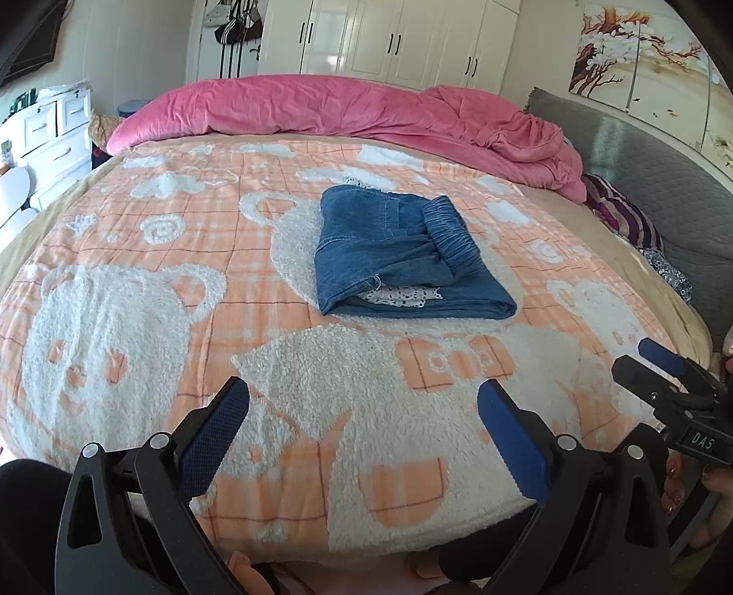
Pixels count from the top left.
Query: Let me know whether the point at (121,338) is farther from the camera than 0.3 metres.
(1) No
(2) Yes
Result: (1) No
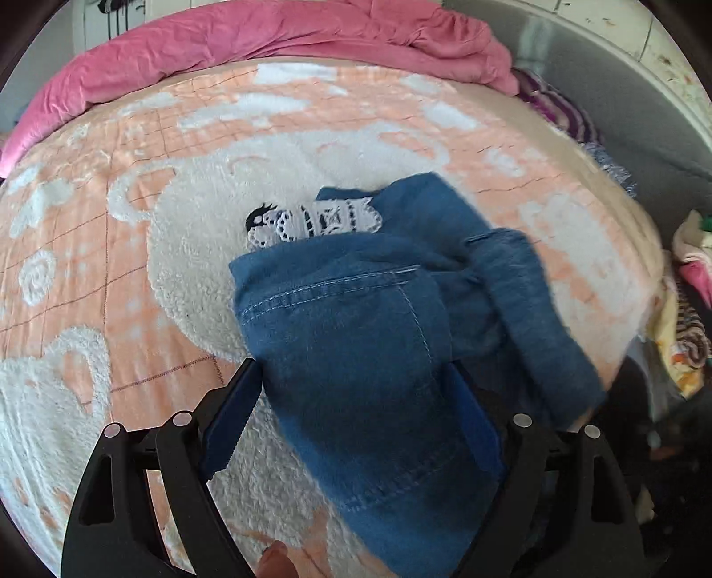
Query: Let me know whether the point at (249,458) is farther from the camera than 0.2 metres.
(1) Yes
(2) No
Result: (2) No
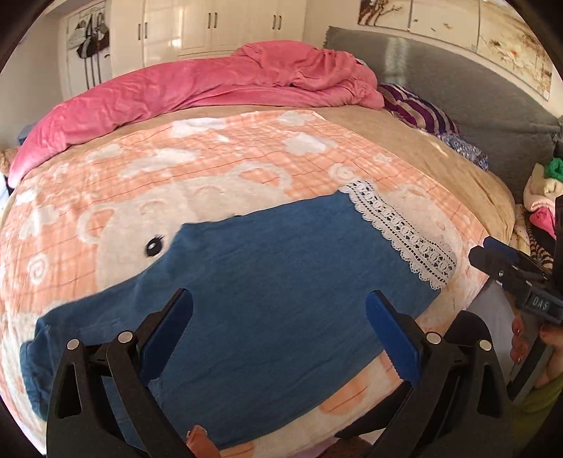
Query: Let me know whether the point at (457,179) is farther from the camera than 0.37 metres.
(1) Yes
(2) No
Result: (1) Yes
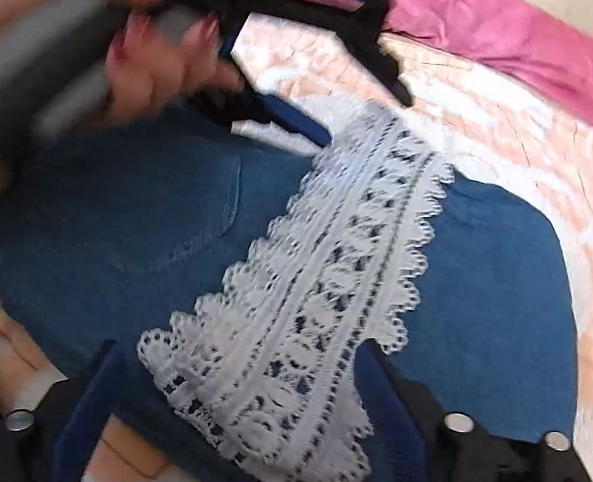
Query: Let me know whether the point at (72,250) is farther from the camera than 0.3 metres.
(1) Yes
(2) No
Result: (2) No
